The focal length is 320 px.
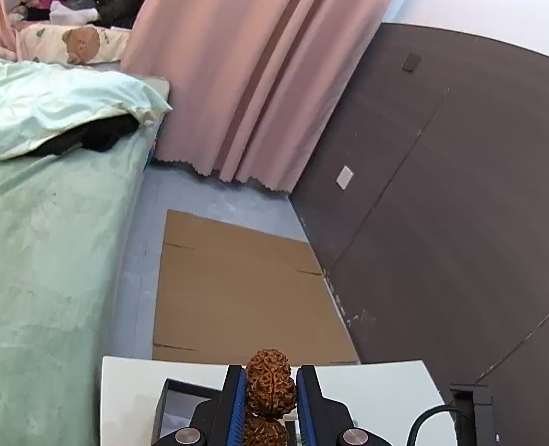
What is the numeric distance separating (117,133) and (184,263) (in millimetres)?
575

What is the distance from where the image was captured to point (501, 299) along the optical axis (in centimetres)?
62.8

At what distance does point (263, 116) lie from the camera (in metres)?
1.50

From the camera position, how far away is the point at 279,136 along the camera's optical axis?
62.64 inches

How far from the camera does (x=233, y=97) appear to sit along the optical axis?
1.40 m

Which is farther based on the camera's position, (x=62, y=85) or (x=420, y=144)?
(x=420, y=144)

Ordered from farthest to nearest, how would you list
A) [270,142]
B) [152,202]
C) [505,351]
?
[270,142] > [152,202] > [505,351]

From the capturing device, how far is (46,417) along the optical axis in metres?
0.17

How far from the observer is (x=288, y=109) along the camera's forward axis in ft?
4.99

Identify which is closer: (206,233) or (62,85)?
(62,85)

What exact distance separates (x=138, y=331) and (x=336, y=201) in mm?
993

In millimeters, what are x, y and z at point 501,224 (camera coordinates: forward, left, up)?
(686, -584, 29)

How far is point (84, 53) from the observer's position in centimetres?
120.2

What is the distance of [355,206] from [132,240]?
866mm

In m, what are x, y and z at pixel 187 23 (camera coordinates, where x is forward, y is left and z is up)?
(1.214, 0.370, 0.924)

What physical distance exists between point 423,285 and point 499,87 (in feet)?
2.24

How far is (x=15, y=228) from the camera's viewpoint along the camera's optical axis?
1.041 feet

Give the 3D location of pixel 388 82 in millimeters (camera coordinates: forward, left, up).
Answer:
(1268, -492, 643)

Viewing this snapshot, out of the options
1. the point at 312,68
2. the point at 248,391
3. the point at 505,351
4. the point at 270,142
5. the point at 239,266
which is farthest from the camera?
the point at 270,142

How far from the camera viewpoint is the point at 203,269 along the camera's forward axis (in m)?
1.08

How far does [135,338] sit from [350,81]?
5.052ft

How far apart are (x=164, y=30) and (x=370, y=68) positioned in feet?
3.18

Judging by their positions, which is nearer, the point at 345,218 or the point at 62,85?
the point at 62,85
